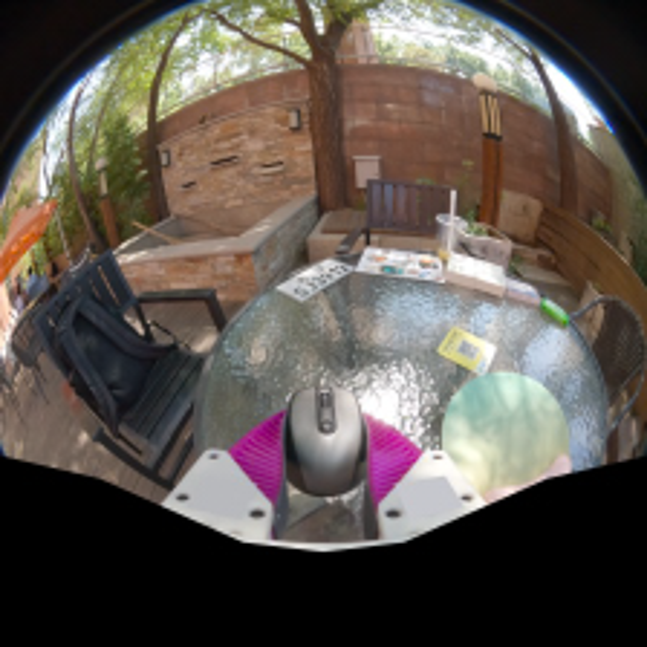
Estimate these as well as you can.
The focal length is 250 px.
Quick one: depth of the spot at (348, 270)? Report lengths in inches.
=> ~23.2 inches.
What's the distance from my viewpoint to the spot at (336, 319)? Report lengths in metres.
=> ~0.449 metres.
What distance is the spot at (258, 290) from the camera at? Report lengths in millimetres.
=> ~1796 millimetres.
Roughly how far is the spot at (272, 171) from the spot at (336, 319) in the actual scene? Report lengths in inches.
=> ~126.9 inches.
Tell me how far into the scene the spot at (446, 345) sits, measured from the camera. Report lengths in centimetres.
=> ~37.6 centimetres.
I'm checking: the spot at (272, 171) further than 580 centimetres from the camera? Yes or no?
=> No.
